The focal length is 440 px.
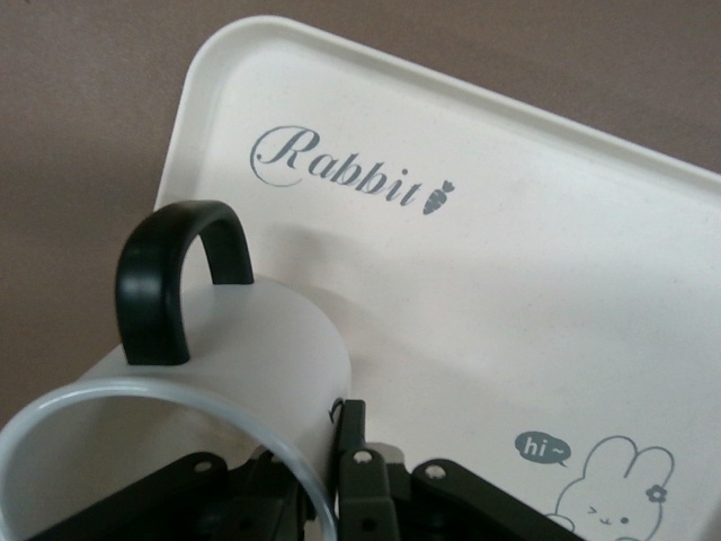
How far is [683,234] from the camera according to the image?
0.185 metres

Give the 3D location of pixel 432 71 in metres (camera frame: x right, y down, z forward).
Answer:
(0.027, -0.080, 0.171)

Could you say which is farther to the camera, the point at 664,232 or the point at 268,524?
the point at 664,232

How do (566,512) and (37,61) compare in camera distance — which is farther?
(566,512)

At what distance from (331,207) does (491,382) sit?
107 mm

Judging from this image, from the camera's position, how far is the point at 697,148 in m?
0.182

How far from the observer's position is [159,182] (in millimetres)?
192

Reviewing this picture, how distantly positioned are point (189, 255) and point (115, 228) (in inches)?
1.57

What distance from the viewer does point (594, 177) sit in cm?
18.1

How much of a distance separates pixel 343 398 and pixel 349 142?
102 mm

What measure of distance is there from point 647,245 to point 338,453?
0.156 meters

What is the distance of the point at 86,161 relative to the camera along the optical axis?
19.1 centimetres

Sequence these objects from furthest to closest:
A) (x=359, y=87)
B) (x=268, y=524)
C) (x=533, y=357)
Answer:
(x=533, y=357) > (x=359, y=87) > (x=268, y=524)

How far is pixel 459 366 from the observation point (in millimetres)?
198

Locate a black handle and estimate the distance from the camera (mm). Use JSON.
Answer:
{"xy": [153, 304], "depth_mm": 105}

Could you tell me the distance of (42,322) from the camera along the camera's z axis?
206 mm

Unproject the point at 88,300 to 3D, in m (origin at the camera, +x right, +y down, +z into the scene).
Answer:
(-0.130, 0.012, 0.204)

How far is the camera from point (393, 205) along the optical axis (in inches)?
7.27
